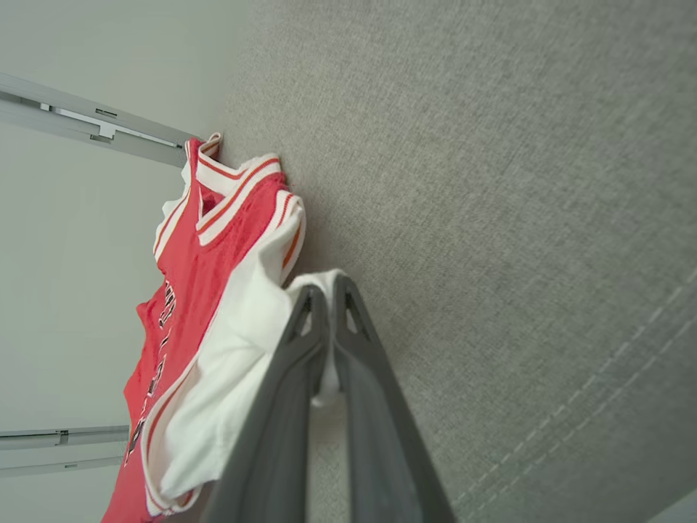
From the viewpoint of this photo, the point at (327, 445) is 17 cm away.
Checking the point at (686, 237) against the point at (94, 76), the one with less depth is the point at (686, 237).
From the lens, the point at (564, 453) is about 11 cm away.
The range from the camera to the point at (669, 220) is 9 cm.
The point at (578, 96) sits 10 cm from the camera.
